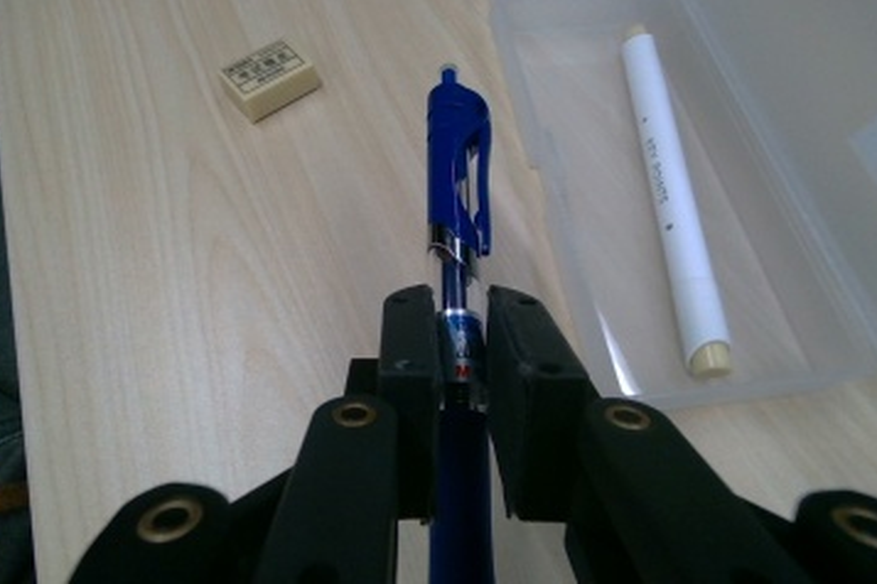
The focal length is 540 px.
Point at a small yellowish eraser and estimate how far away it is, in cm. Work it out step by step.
Pixel: (273, 77)
Endpoints: (231, 99), (306, 58)
Apparent span = sqrt((306 - 231)^2 + (99 - 58)^2) = 85 px
True span: about 3.4 cm
Distance = focal length * true span / apparent span = 540 * 3.4 / 85 = 21.6 cm
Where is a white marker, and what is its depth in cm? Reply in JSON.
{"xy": [693, 283], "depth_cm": 16.1}
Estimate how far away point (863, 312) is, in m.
0.166
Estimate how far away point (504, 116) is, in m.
0.211
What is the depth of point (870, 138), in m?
0.149
